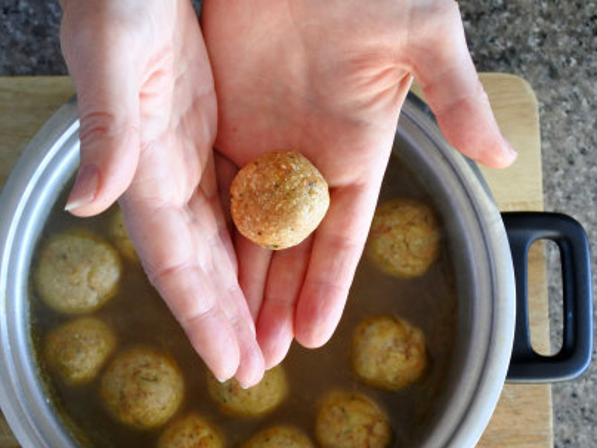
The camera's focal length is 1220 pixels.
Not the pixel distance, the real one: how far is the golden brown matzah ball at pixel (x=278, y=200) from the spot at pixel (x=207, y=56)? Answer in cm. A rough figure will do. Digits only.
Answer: 9
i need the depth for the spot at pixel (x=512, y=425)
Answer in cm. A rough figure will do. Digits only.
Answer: 60
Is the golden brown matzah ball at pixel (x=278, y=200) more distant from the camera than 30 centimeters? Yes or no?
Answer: yes
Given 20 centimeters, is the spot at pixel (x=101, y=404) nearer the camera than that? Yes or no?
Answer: no
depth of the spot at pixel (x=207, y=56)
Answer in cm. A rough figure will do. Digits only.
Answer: 58
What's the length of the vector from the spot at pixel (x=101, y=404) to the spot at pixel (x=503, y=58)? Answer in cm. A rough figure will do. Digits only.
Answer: 30
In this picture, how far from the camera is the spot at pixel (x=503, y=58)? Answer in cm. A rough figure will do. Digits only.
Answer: 68
